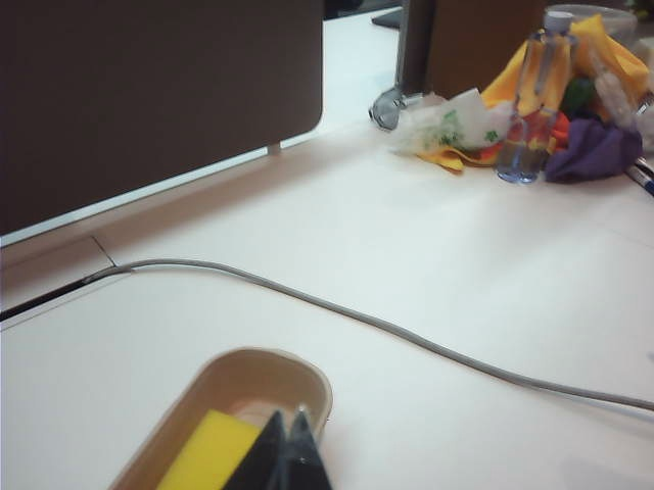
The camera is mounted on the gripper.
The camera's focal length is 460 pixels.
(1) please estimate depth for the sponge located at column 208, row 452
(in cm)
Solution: About 32.7 cm.
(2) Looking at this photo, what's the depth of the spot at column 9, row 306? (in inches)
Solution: Estimated at 19.1 in.
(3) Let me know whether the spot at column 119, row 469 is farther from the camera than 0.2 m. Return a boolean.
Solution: true
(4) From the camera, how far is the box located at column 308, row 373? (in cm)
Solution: The depth is 37.2 cm.
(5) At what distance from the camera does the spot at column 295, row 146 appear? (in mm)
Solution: Roughly 790 mm from the viewpoint.
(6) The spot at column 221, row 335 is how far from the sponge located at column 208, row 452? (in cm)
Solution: Around 14.6 cm.
